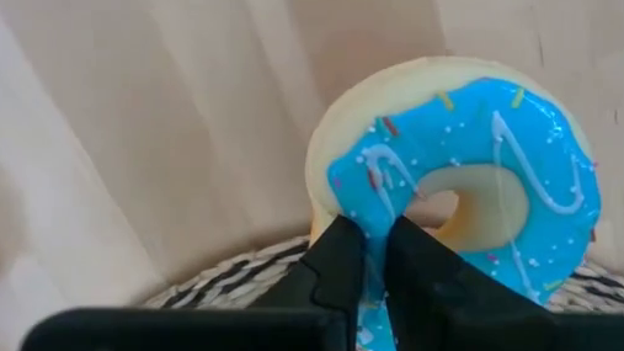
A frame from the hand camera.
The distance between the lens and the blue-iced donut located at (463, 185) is 10 cm.
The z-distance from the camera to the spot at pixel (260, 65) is 14 cm.
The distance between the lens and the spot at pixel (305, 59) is 14 cm.
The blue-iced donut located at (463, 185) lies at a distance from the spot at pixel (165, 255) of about 13 cm.
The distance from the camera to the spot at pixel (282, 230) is 17 cm.
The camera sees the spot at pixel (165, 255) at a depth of 17 cm.
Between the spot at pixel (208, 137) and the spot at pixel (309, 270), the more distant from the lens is the spot at pixel (208, 137).
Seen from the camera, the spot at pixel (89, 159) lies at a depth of 16 cm.
